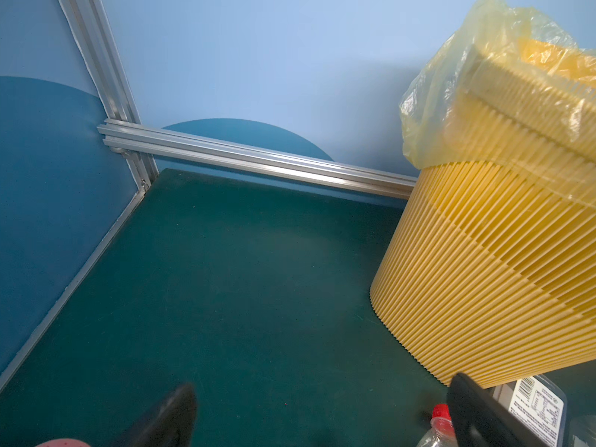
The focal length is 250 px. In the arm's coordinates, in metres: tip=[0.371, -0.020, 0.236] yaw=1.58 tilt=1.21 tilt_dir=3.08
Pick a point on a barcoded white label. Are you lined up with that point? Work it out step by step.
Barcoded white label: at (537, 405)
Where the gripper would land, going straight down: below the picture
Error right in the picture ≈ 0.301 m
Error up in the picture ≈ 0.041 m
Picture right, in the arm's axes = (cos(yaw), sin(yaw)) = (cos(1.58), sin(1.58)) = (-0.009, 1.000)
Picture up, in the arm's axes = (-sin(yaw), cos(yaw)) = (-1.000, -0.009)
Move = error right × picture right + error up × picture up = 0.301 × (-0.009, 1.000) + 0.041 × (-1.000, -0.009) = (-0.044, 0.301) m
Goal = tip + move = (0.371, -0.020) + (-0.044, 0.301) = (0.327, 0.281) m
Length of the move = √((-0.044)² + 0.301²) = 0.304 m
Lined up (within 0.02 m)? 0.304 ≥ 0.02, so no
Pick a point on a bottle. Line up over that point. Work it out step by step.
Bottle: at (443, 425)
Where the gripper would land, going straight down: below the picture
Error right in the picture ≈ 0.177 m
Error up in the picture ≈ 0.022 m
Picture right, in the arm's axes = (cos(yaw), sin(yaw)) = (cos(1.58), sin(1.58)) = (-0.009, 1.000)
Picture up, in the arm's axes = (-sin(yaw), cos(yaw)) = (-1.000, -0.009)
Move = error right × picture right + error up × picture up = 0.177 × (-0.009, 1.000) + 0.022 × (-1.000, -0.009) = (-0.024, 0.177) m
Goal = tip + move = (0.371, -0.020) + (-0.024, 0.177) = (0.347, 0.157) m
Length of the move = √((-0.024)² + 0.177²) = 0.179 m
Already lined up (within 0.02 m)? 0.179 ≥ 0.02, so no
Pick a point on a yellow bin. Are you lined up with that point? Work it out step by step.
Yellow bin: at (527, 280)
Where the gripper would land, going straight down: below the picture
Error right in the picture ≈ 0.173 m
Error up in the picture ≈ 0.086 m
Picture right, in the arm's axes = (cos(yaw), sin(yaw)) = (cos(1.58), sin(1.58)) = (-0.009, 1.000)
Picture up, in the arm's axes = (-sin(yaw), cos(yaw)) = (-1.000, -0.009)
Move = error right × picture right + error up × picture up = 0.173 × (-0.009, 1.000) + 0.086 × (-1.000, -0.009) = (-0.088, 0.172) m
Goal = tip + move = (0.371, -0.020) + (-0.088, 0.172) = (0.283, 0.152) m
Length of the move = √((-0.088)² + 0.172²) = 0.193 m
Lined up (within 0.02 m)? 0.193 ≥ 0.02, so no
